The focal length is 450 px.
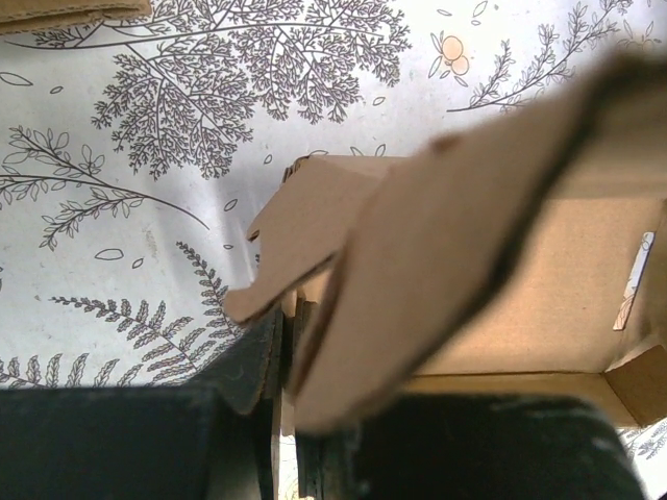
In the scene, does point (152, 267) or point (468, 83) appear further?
point (468, 83)

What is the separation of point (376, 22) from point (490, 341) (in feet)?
0.422

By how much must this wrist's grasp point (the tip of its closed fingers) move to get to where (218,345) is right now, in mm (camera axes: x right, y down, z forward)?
(-29, 14, 11)

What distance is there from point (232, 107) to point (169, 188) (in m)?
0.036

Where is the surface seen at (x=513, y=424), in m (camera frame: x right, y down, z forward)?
(0.013, 0.013, 0.033)

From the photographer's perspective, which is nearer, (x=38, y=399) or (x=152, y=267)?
(x=38, y=399)

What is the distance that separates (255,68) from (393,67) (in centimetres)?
5.5

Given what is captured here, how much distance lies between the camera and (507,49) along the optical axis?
19.8cm

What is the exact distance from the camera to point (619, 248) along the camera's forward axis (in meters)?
0.167

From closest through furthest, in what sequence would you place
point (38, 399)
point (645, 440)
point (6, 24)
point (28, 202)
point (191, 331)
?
point (38, 399), point (6, 24), point (28, 202), point (191, 331), point (645, 440)

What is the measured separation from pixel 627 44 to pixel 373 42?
138mm

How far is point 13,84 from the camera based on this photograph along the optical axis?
0.128 metres

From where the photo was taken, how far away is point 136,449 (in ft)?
0.098

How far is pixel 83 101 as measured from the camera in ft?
0.445

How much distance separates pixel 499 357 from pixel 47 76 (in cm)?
18.4

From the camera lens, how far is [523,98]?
0.203 metres

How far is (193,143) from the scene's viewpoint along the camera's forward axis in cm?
15.0

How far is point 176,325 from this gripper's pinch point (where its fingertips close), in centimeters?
4.3

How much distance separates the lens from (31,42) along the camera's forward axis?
0.422 ft

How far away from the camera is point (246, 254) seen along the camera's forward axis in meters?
0.161

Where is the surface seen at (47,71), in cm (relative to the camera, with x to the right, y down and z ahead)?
(-8.8, -5.5, 13.1)

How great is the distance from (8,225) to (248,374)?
0.102 m

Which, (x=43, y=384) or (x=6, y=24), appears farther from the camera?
(x=43, y=384)

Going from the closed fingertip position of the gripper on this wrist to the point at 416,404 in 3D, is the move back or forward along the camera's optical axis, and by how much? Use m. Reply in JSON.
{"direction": "back", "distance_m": 0.115}

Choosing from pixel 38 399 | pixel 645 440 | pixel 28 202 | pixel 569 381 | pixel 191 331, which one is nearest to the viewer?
pixel 38 399

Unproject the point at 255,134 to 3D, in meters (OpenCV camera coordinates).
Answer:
(-0.028, -0.041, 0.158)

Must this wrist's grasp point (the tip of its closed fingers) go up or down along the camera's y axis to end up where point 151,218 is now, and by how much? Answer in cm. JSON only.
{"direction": "up", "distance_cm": 3.1}
